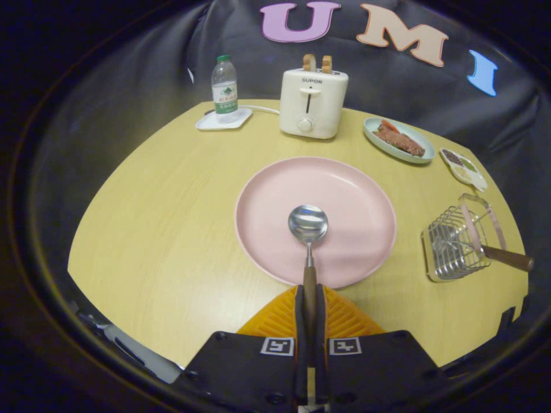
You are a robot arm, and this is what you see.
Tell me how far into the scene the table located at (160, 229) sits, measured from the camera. approx. 246 millimetres
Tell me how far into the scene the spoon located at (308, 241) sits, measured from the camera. approx. 200 millimetres
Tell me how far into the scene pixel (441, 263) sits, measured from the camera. approx. 153 millimetres
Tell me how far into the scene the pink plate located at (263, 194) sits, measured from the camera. approx. 269 millimetres
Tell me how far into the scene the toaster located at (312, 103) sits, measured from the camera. approx. 298 millimetres
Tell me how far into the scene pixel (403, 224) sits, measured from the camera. approx. 237 millimetres
